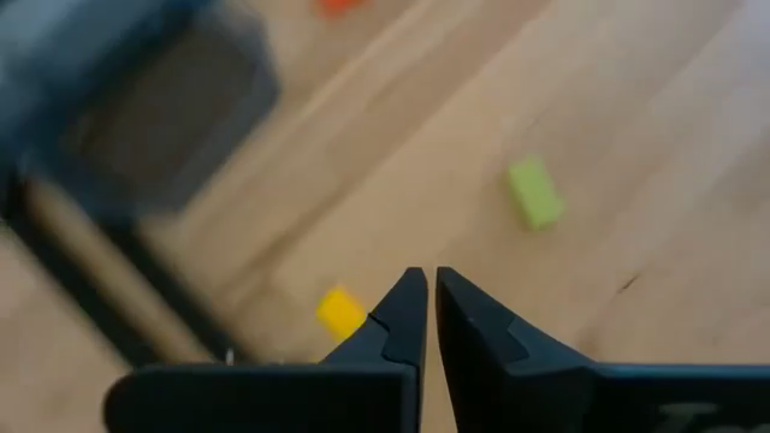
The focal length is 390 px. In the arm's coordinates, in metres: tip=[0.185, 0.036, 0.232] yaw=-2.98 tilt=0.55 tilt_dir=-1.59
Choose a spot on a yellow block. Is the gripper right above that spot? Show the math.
Yellow block: pixel (341, 313)
Going straight down, the gripper lands at: (371, 292)
Error right in the image: about -0.026 m
Error up in the image: about -0.017 m
Image right, in the arm's axes = (cos(yaw), sin(yaw)) = (cos(-2.98), sin(-2.98)) = (-0.987, -0.161)
Image up, in the arm's axes = (-sin(yaw), cos(yaw)) = (0.161, -0.987)
Move = error right * image right + error up * image up = -0.026 * (-0.987, -0.161) + (-0.017) * (0.161, -0.987) = (0.023, 0.021) m
New position = tip + move = (0.185, 0.036) + (0.023, 0.021) = (0.208, 0.057) m
Length of the move = sqrt(0.023^2 + 0.021^2) = 0.031 m
Lined up (within 0.02 m)? 0.031 >= 0.02, so no
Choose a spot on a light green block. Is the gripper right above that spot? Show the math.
Light green block: pixel (535, 194)
Going straight down, the gripper lands at: (371, 292)
Error right in the image: about 0.148 m
Error up in the image: about 0.088 m
Image right, in the arm's axes = (cos(yaw), sin(yaw)) = (cos(-2.98), sin(-2.98)) = (-0.987, -0.161)
Image up, in the arm's axes = (-sin(yaw), cos(yaw)) = (0.161, -0.987)
Move = error right * image right + error up * image up = 0.148 * (-0.987, -0.161) + 0.088 * (0.161, -0.987) = (-0.132, -0.111) m
New position = tip + move = (0.185, 0.036) + (-0.132, -0.111) = (0.053, -0.075) m
Length of the move = sqrt((-0.132)^2 + (-0.111)^2) = 0.172 m
Lined up (within 0.02 m)? 0.172 >= 0.02, so no
